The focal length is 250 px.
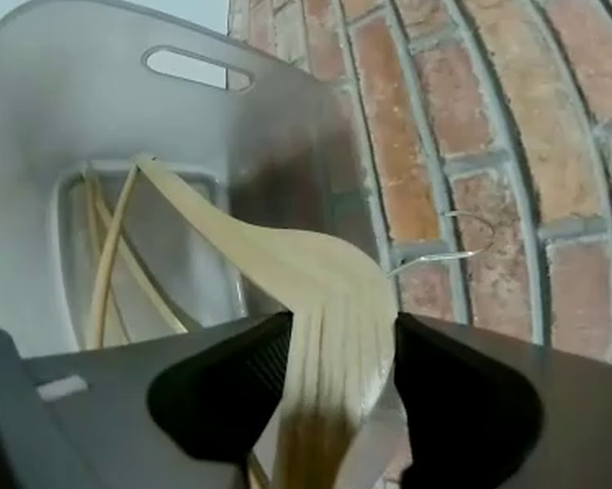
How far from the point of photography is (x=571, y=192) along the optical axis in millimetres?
106

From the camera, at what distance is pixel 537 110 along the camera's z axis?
0.11 m

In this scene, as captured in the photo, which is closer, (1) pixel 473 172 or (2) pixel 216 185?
(1) pixel 473 172

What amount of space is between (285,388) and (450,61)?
0.801 feet

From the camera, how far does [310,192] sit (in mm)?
271

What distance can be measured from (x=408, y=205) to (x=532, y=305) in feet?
0.41

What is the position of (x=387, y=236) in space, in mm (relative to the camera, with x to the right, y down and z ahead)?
(72, -6, 214)

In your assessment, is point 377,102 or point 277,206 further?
point 277,206

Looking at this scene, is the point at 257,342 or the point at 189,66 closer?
the point at 257,342

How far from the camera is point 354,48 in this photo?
20.0cm

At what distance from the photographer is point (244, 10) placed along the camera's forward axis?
33.2cm

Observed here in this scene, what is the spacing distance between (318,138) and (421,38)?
0.15 m

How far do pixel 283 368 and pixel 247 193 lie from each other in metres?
0.29

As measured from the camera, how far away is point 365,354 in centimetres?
10.1

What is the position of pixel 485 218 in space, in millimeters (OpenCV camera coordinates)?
(131, -15, 153)

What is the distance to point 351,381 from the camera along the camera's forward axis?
98 millimetres

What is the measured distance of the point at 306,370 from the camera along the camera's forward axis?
102 millimetres

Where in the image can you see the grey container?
(10, 159)
